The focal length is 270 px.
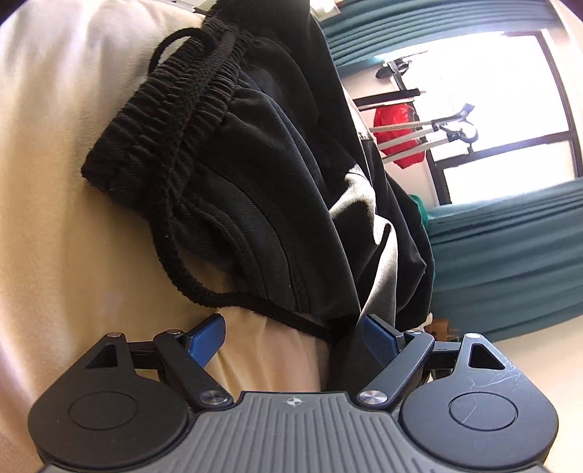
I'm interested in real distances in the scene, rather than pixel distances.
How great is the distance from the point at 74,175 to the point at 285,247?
0.439 ft

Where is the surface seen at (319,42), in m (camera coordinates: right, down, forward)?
(0.027, -0.242, 0.242)

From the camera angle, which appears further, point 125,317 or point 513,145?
point 513,145

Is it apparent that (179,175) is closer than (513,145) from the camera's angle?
Yes

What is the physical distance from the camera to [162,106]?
106mm

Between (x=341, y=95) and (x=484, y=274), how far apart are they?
2.055m

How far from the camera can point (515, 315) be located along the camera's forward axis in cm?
176.8

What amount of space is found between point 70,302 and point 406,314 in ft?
1.473

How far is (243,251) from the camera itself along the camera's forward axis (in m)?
0.148

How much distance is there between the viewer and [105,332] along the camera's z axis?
0.103m

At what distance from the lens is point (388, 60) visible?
55.77 inches

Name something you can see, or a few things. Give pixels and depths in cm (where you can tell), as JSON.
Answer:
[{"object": "cream bed sheet", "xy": [54, 218]}, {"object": "drawstring", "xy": [190, 284], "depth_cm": 12.6}]

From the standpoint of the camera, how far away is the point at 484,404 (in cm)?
4.9

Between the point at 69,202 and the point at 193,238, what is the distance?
6.8 centimetres

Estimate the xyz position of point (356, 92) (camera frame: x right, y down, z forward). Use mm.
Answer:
(418, -1104, 1602)

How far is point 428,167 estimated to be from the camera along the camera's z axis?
173.2cm

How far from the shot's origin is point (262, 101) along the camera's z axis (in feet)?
0.494

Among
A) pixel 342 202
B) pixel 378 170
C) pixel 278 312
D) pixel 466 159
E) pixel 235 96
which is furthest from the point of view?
pixel 466 159
